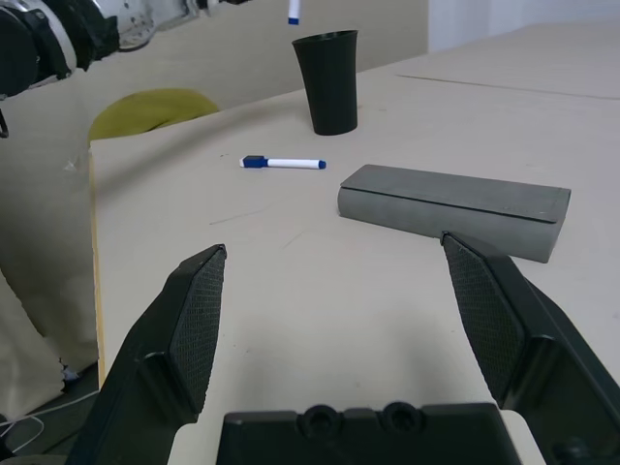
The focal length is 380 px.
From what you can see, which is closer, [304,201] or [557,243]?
[557,243]

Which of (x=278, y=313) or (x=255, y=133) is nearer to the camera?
(x=278, y=313)

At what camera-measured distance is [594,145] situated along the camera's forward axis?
0.359 m

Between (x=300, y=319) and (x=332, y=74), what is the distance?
316mm

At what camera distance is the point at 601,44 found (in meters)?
0.661

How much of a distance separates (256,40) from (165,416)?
1038mm

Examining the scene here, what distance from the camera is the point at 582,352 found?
73 mm

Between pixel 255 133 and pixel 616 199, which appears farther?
pixel 255 133

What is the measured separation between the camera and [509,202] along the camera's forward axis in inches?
9.20

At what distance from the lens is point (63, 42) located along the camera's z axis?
0.336 metres

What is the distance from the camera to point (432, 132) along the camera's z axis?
444mm

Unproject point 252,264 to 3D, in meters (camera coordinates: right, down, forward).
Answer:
(-0.040, 0.025, 0.287)

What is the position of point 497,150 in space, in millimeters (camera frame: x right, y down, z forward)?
(191, -81, 377)

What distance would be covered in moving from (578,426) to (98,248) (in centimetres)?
35.3

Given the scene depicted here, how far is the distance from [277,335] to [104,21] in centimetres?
33.3

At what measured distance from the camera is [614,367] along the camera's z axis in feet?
0.546

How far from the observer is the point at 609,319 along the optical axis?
0.190 m

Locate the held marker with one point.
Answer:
(292,15)
